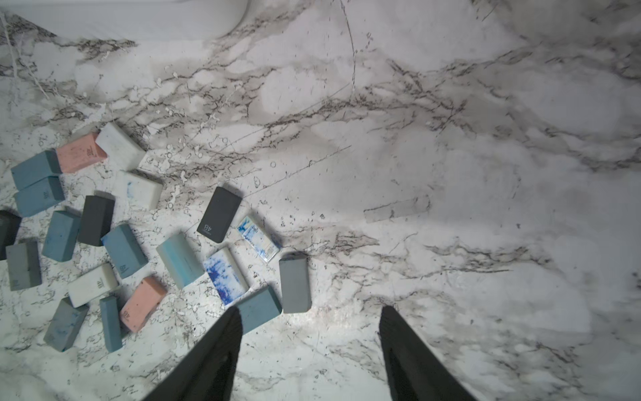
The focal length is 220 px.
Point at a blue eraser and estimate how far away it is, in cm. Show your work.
Location: (260, 308)
Edges: (249, 295), (265, 322)
Span in the image = √((265 - 249)² + (322 - 295)²) = 31 px
Actual span ≈ 2.7 cm
Distance from the camera = focal length × actual span / span in the image = 220 × 2.7 / 31 = 19.2 cm
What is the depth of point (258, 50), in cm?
22.2
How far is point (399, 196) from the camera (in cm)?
20.5
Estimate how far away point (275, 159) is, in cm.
21.8
